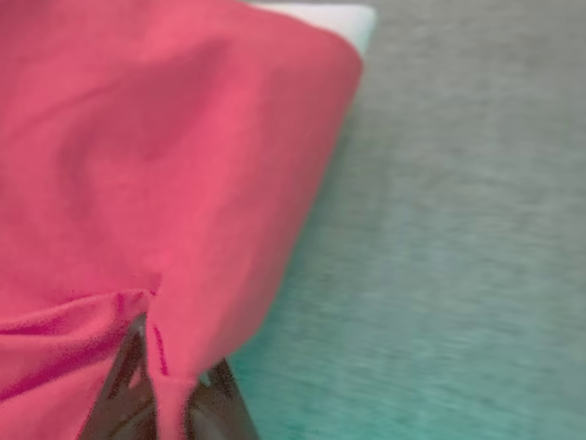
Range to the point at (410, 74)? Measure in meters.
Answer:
Estimated at 0.122 meters.
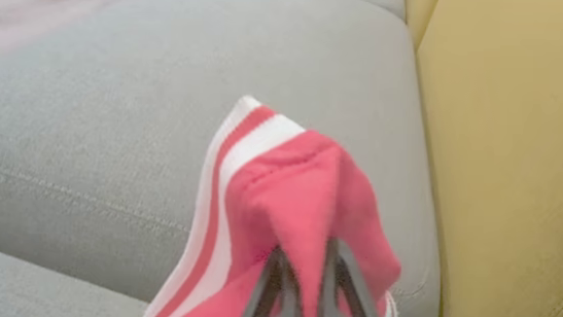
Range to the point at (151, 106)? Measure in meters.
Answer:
Estimated at 0.546 meters.
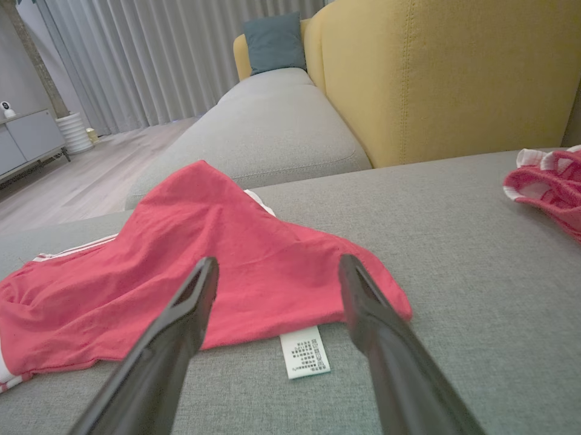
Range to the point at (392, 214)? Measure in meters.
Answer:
Estimated at 0.300 meters.
